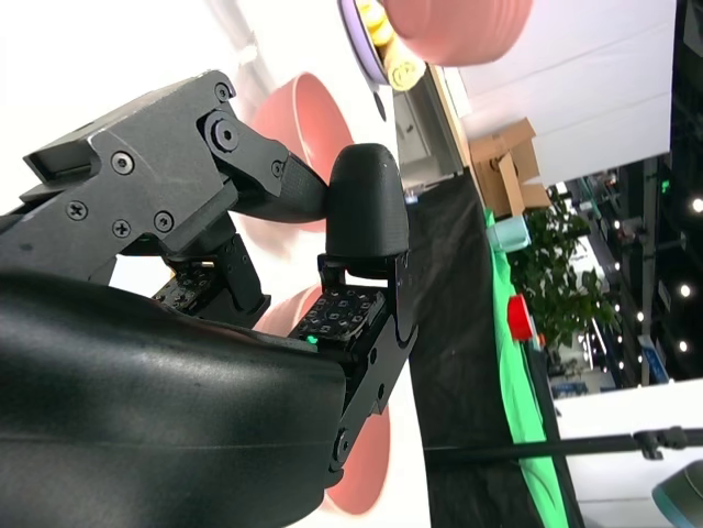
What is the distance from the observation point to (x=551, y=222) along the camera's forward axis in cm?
398.2

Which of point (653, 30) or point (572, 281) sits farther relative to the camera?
point (572, 281)

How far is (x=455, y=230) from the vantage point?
3.370ft

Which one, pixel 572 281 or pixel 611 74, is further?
pixel 572 281

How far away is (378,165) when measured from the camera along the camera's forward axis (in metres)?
0.133

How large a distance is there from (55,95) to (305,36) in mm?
392

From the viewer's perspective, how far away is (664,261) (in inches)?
183.16

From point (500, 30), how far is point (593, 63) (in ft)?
7.220

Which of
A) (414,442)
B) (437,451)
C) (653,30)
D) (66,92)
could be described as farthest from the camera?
(653,30)

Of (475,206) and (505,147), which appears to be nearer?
(475,206)

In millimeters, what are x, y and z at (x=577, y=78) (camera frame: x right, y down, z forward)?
(1097, -921, 2109)

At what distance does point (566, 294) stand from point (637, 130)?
1.579m

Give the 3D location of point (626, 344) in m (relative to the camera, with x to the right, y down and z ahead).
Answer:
(3.079, 0.894, 4.849)

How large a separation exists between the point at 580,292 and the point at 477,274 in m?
3.007

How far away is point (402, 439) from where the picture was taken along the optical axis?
1.466 feet

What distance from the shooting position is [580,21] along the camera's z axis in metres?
1.952

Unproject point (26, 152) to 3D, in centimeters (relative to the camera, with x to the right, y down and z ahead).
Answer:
(-12.5, -4.3, 16.3)

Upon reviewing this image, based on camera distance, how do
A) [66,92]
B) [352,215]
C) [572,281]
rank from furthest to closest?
[572,281], [66,92], [352,215]

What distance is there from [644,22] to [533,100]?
54.0cm

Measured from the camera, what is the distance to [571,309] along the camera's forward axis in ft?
11.099

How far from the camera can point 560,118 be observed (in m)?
2.237

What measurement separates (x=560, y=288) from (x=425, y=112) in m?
2.261

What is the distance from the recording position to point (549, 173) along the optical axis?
244.3 cm
